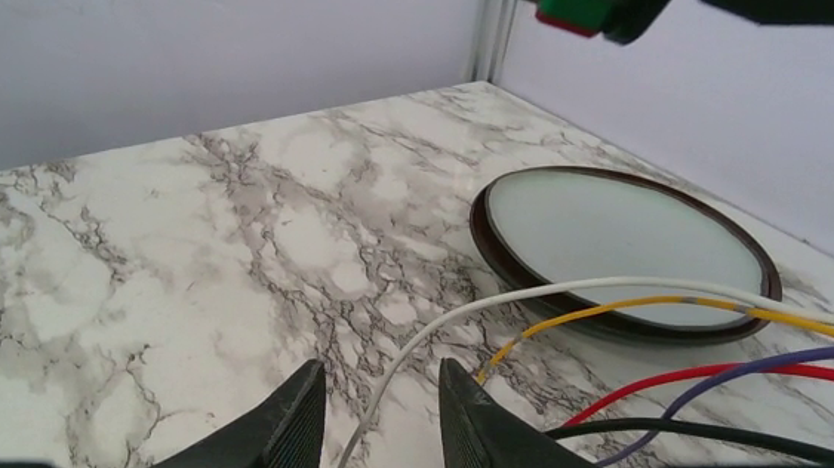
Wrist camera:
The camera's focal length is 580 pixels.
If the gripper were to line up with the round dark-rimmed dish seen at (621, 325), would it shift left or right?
right

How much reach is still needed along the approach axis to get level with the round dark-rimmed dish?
11.9 cm

